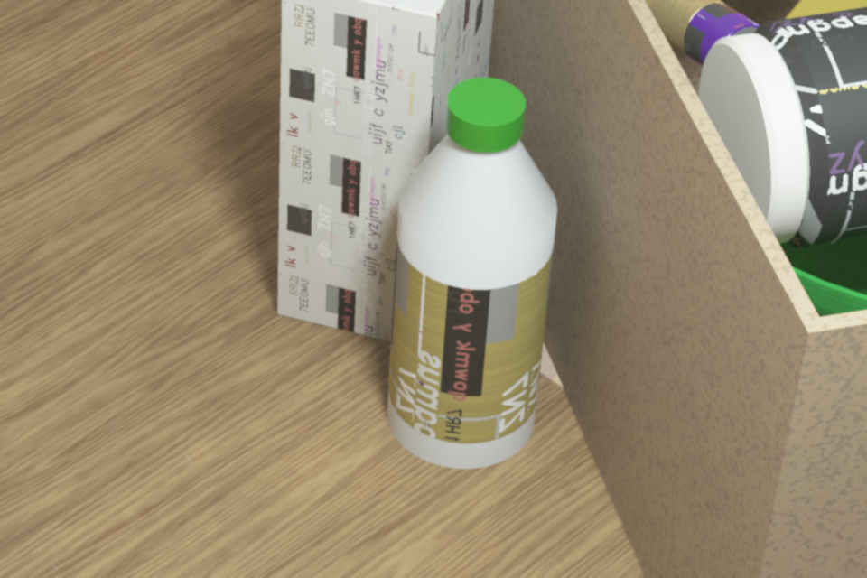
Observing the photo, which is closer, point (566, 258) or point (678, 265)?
point (678, 265)

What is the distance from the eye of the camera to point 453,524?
107.9cm

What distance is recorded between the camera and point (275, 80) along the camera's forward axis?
4.231ft

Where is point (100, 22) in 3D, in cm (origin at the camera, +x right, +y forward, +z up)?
(-16.6, 131.8, 13.3)

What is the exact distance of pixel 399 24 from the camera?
40.99 inches

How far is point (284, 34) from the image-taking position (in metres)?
1.062

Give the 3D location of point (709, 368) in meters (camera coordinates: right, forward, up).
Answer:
(0.099, 0.948, -0.029)

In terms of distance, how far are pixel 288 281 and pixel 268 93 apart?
0.528 feet

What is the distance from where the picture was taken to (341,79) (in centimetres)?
106.8

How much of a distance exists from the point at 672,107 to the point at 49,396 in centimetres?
32.4

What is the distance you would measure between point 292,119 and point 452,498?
17.0 cm

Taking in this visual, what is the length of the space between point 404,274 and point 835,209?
18.2 cm

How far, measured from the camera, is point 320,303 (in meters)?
1.154

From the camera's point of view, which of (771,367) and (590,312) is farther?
(590,312)

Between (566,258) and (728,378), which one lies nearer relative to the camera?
(728,378)

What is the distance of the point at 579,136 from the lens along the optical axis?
1.063 metres

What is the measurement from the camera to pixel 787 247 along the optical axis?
1105 mm
